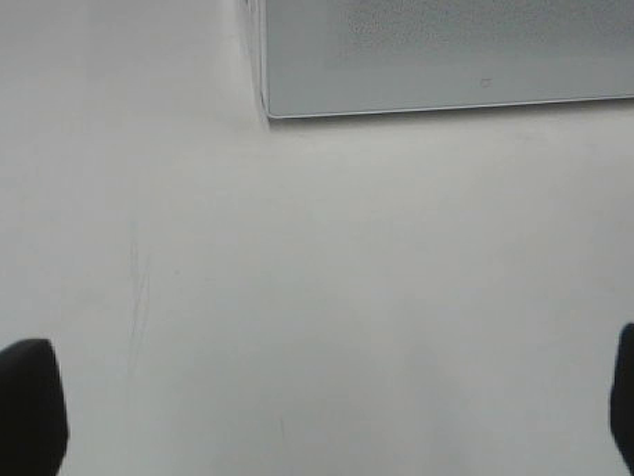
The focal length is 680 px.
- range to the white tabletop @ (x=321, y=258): 46.4 cm
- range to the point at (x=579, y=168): 52.4 cm
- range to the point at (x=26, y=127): 53.5 cm
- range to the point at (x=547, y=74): 52.5 cm
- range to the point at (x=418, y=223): 48.3 cm
